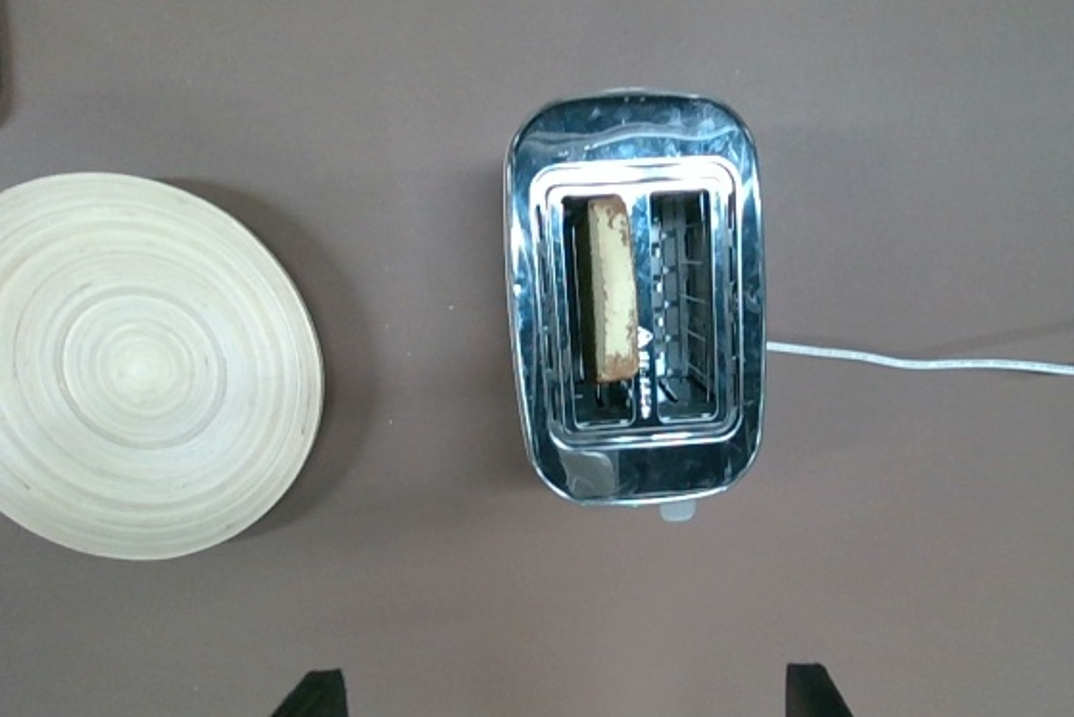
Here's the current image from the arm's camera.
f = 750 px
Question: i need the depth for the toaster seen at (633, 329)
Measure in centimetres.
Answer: I'd estimate 40.6 centimetres.

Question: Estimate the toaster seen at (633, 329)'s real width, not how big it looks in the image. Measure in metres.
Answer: About 0.154 metres, judging by the image.

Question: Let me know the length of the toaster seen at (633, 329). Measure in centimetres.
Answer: It comes to about 24.7 centimetres.

